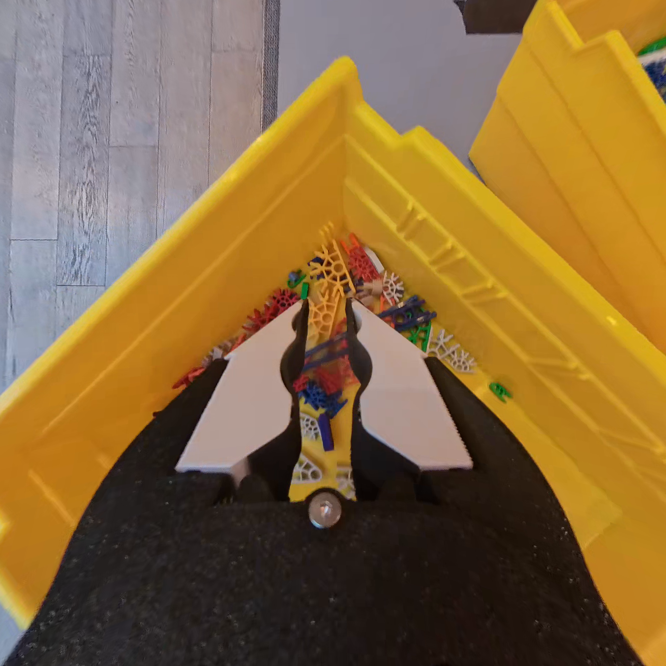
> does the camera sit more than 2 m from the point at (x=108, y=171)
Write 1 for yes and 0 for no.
0
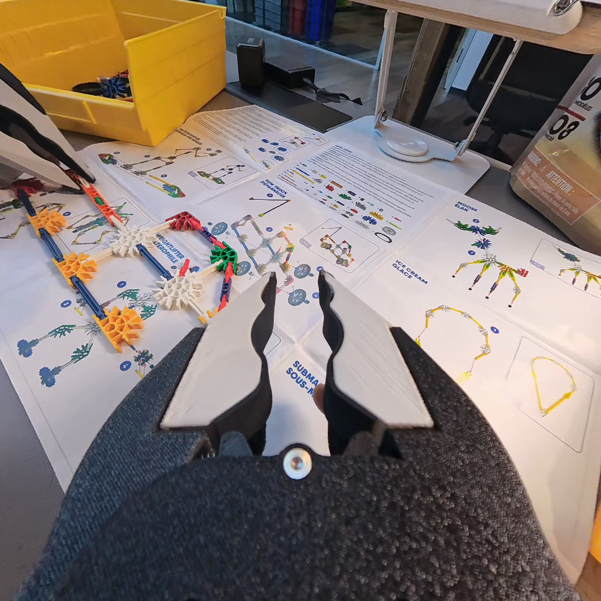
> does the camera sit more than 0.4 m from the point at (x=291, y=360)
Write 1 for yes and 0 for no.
0
